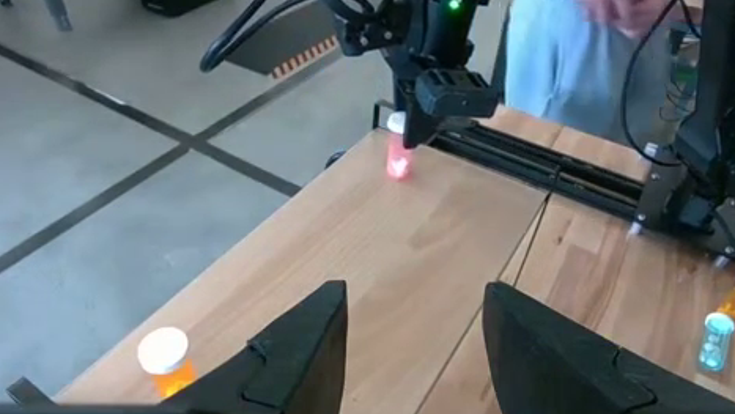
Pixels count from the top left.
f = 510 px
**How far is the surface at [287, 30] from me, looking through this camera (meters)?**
Along the camera's viewing axis, the surface at [287, 30] is 3.12 m out.

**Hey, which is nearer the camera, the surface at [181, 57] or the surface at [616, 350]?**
Between the surface at [181, 57] and the surface at [616, 350], the one more in the foreground is the surface at [616, 350].

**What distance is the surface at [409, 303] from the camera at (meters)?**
By my estimate, the surface at [409, 303] is 0.39 m from the camera.

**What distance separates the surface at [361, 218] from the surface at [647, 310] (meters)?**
The straight-line distance between the surface at [361, 218] and the surface at [647, 310] is 0.37 m.

